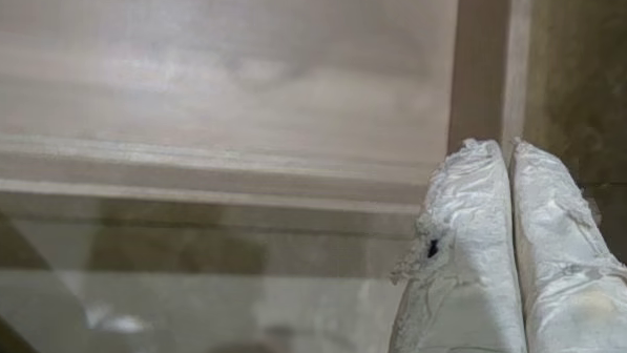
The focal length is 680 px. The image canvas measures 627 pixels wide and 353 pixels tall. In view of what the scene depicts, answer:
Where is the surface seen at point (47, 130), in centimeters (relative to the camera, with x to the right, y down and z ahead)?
(-19.5, -3.3, 55.6)

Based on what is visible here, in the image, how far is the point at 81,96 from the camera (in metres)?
0.559

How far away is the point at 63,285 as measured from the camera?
82.1cm

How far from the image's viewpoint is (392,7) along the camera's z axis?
60.5 centimetres

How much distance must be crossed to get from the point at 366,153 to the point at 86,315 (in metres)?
0.416

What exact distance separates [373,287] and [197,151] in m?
0.378

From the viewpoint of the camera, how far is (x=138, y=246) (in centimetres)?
82.6

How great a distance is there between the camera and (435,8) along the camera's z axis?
2.010ft

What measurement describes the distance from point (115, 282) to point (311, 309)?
0.228 m

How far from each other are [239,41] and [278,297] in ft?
1.231

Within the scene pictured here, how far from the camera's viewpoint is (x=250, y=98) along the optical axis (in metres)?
0.583

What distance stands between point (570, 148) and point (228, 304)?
1.457ft

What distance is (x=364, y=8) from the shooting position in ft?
1.972

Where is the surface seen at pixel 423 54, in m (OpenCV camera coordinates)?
(0.101, -0.111, 0.613)

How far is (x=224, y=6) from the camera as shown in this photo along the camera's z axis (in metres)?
0.579

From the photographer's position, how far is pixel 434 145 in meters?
0.614

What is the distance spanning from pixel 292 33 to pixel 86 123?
176 millimetres

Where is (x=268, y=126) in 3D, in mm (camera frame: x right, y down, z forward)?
(-35, -41, 585)
